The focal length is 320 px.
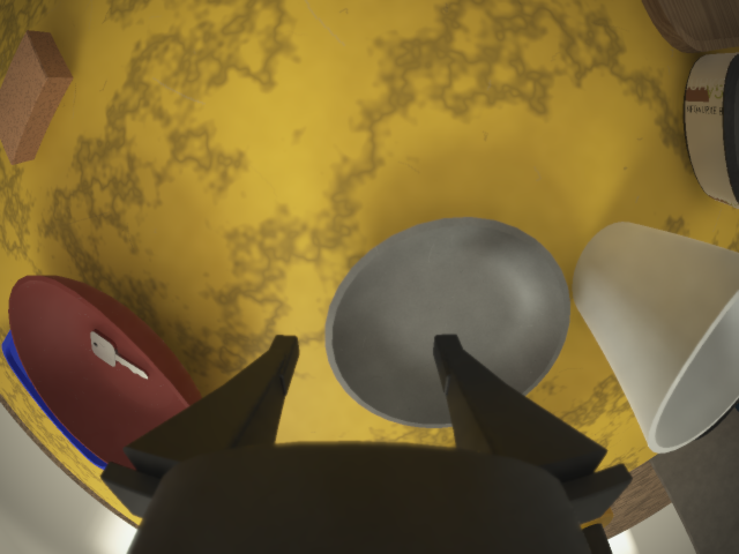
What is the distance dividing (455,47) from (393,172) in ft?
0.184

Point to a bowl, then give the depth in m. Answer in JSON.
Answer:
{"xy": [445, 296], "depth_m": 0.136}

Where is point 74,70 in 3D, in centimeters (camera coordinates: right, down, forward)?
(-15.7, -10.9, 9.5)

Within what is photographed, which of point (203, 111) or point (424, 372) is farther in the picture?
point (424, 372)

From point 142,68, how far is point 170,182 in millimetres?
58

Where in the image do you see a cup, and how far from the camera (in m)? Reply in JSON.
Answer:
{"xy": [664, 326], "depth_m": 0.067}

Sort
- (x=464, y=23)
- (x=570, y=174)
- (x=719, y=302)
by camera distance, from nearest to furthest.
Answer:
(x=719, y=302) → (x=464, y=23) → (x=570, y=174)

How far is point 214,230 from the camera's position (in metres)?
0.132

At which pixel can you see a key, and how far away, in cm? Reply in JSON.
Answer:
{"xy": [111, 353], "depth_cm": 15.9}

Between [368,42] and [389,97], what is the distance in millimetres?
24

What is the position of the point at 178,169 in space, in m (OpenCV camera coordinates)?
(-0.084, -0.047, 0.120)

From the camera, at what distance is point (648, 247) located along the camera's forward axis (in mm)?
89

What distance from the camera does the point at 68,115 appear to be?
0.106m

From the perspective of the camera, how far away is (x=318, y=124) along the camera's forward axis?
0.370ft

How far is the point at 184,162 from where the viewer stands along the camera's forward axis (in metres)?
0.119

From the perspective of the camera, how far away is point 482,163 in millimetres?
116

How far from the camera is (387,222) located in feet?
0.419

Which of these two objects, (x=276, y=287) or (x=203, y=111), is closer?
(x=203, y=111)

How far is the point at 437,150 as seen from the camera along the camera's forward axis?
0.115 m

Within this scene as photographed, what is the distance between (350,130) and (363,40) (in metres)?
0.036
